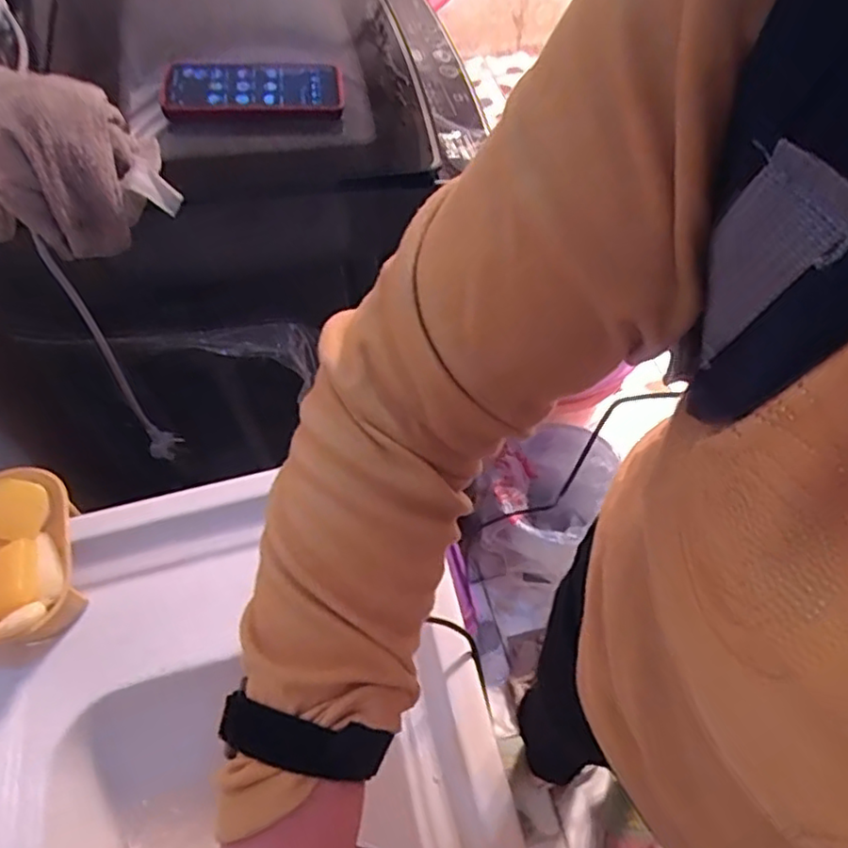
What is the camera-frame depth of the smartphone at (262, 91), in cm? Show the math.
Edges: (159, 92), (342, 88)
Actual size across the view ≈ 18.1 cm
Apparent size = √((342 - 159)² + (92 - 88)²) = 183 px
Focal length ≈ 640 px
Distance = focal length × actual size / apparent size = 640 × 18.1 / 183 = 63.3 cm
